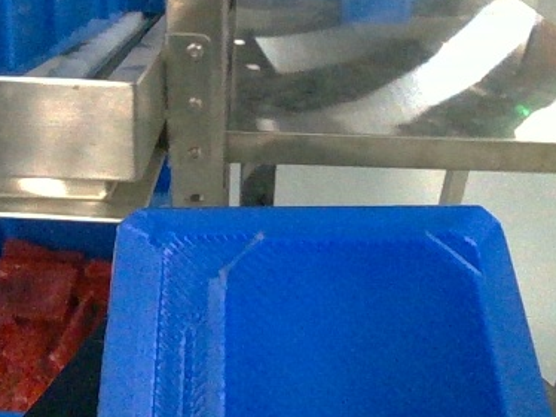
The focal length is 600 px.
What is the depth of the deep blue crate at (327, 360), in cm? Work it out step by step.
True size ≈ 4.5 cm
Edges: (103, 360), (535, 360)
Size in the image = 535 − 103 = 432 px
Distance from the camera = focal length × true size / size in the image = 600 × 4.5 / 432 = 6.2 cm
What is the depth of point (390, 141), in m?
0.636
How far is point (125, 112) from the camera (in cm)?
39.2
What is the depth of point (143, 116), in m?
0.420
